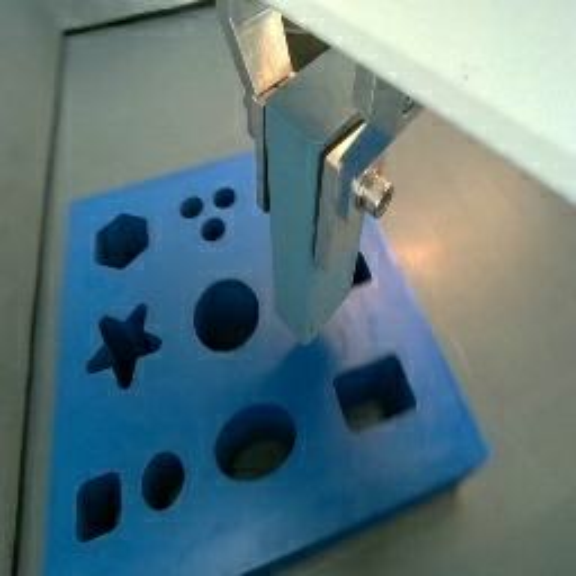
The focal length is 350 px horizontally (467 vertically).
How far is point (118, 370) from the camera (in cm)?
23.7
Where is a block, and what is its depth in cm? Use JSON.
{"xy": [194, 433], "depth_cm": 19.6}
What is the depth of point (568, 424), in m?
0.245
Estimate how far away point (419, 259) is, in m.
0.314
